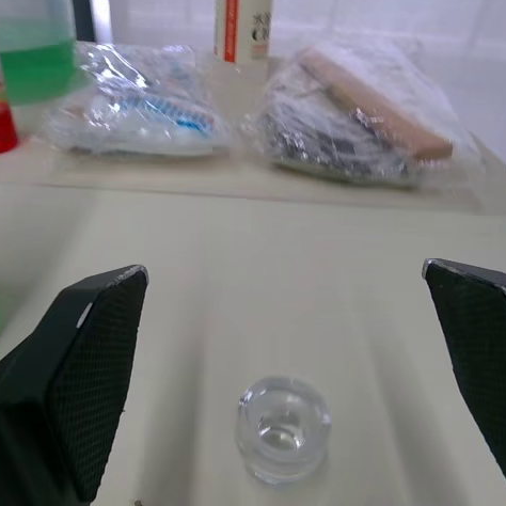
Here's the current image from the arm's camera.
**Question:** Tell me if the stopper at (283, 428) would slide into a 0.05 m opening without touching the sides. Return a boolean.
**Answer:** true

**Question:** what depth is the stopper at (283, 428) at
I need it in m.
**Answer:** 0.147

